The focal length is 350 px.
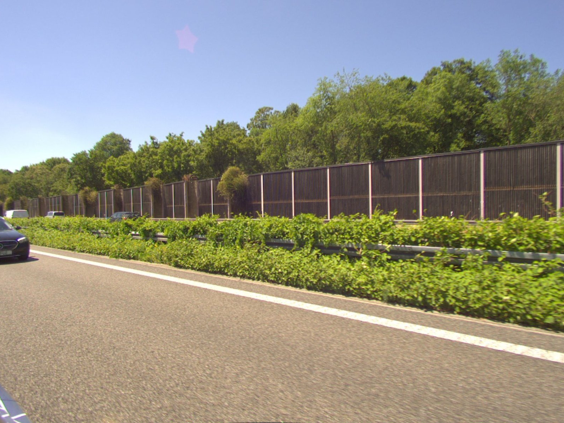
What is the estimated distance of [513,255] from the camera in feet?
19.4

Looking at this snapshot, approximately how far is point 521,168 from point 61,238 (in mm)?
26926

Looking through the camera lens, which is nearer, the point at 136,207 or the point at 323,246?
the point at 323,246

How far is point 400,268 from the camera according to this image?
269 inches

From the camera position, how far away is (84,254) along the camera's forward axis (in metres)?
13.6

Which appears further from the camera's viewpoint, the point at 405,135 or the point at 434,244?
the point at 405,135

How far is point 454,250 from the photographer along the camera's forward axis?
246 inches

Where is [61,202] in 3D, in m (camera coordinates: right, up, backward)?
(-46.72, 1.84, -72.65)

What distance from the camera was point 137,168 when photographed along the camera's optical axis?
55886mm

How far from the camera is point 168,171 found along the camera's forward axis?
4820 centimetres

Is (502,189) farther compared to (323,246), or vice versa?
(502,189)

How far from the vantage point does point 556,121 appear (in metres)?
29.4

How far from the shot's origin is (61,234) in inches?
702

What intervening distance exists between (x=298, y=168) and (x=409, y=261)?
28.5m

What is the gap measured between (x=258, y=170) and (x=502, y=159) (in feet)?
88.2

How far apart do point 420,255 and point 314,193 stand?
2589 cm

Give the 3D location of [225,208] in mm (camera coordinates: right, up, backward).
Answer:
(-6400, 376, -39365)

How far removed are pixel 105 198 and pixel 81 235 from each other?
4883 centimetres

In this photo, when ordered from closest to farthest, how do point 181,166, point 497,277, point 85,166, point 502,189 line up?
point 497,277, point 502,189, point 181,166, point 85,166

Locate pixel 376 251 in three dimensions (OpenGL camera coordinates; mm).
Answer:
(1912, -783, -7222)

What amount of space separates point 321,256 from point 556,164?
20929 mm

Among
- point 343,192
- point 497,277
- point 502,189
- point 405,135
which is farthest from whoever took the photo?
point 343,192

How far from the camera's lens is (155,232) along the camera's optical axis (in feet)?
41.4
